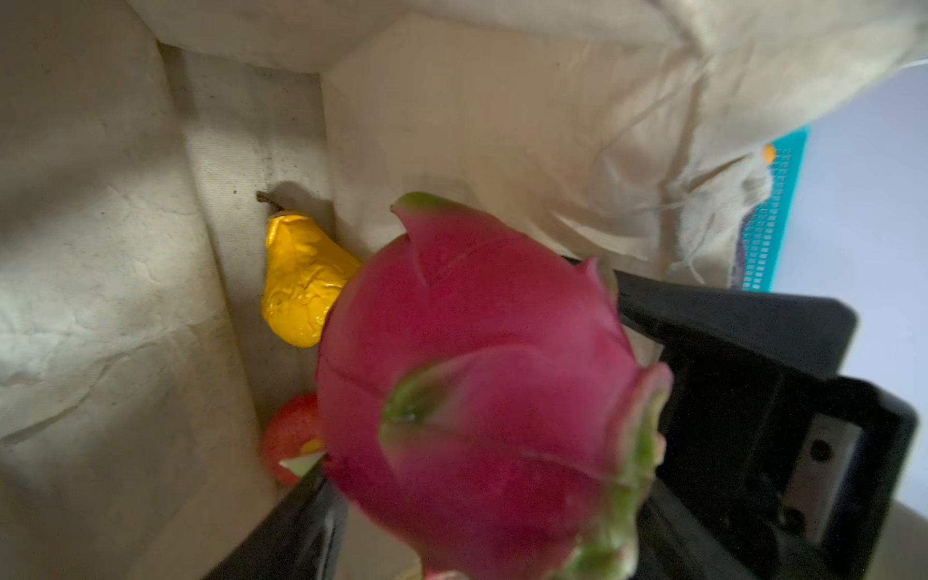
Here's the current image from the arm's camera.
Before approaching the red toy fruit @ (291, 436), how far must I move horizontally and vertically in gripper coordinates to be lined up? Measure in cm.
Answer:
left by 11.7 cm and down by 9.5 cm
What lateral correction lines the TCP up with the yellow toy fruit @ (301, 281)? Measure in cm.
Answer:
left by 9.8 cm
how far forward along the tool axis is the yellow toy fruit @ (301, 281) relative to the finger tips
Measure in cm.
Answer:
11.6 cm
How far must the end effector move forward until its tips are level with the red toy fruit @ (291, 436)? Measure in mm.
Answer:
93 mm
